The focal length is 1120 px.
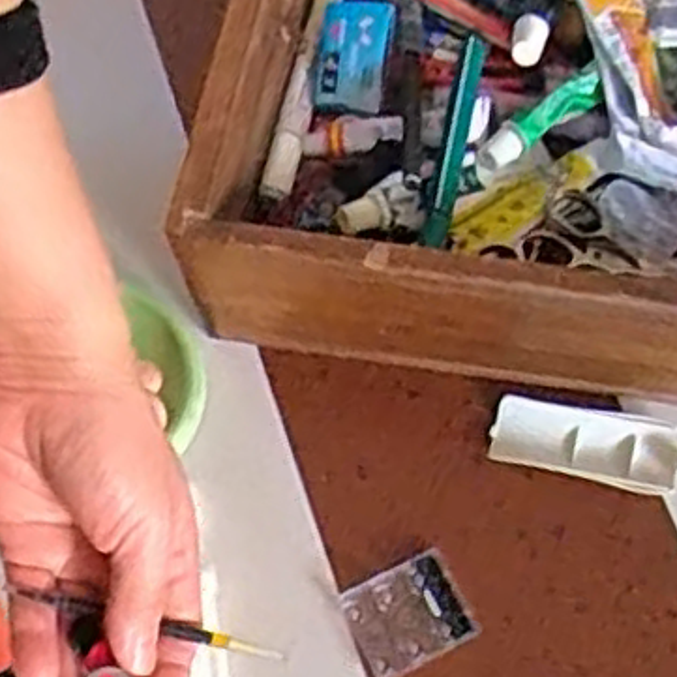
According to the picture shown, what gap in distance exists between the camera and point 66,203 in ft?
1.224

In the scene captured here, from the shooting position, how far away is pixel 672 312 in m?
0.443

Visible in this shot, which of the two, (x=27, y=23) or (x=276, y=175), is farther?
(x=276, y=175)

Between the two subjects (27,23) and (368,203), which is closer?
(27,23)

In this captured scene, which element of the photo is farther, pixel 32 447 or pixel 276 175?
pixel 276 175

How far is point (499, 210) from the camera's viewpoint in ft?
1.722

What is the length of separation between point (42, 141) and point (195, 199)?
115 mm

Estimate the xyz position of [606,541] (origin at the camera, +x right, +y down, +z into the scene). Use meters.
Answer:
(0.120, 0.090, 0.487)

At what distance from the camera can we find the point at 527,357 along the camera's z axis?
50.1cm

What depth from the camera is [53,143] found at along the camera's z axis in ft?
1.208

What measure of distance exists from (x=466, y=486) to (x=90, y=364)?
0.199 metres

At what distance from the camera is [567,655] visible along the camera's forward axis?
470mm

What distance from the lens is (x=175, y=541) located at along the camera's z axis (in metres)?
0.410

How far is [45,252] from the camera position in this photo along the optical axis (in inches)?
14.58

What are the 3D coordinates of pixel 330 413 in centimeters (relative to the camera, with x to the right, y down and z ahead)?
(-0.3, 3.6, 53.0)

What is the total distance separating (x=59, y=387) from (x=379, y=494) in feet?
0.597

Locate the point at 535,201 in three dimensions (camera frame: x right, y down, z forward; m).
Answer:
(0.092, -0.063, 0.528)

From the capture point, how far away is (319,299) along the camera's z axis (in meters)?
0.486

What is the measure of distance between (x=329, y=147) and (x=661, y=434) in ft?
0.689

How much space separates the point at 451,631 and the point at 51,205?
24.3cm

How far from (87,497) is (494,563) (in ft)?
0.641
